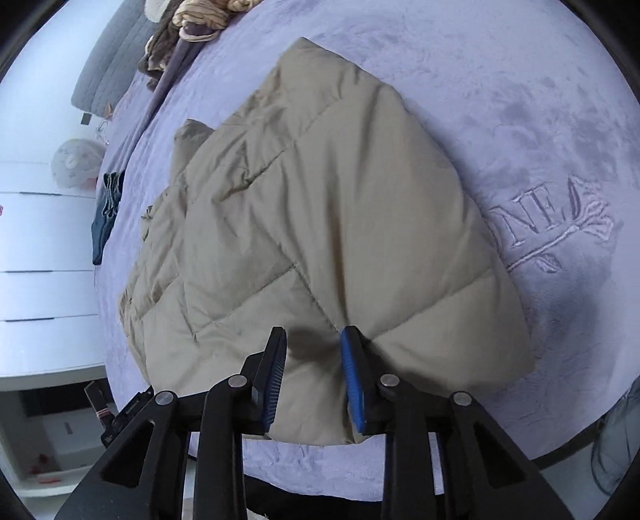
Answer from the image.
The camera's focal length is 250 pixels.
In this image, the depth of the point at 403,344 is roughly 9.8 cm.
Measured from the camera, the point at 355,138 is 11.4 cm away.
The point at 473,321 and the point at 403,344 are 3.2 cm apart.
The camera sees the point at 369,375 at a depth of 8.2 cm.
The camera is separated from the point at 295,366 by 12.7 cm.
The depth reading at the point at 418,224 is 9.6 cm.
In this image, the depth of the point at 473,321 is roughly 8.2 cm.
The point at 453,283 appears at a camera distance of 8.8 cm.
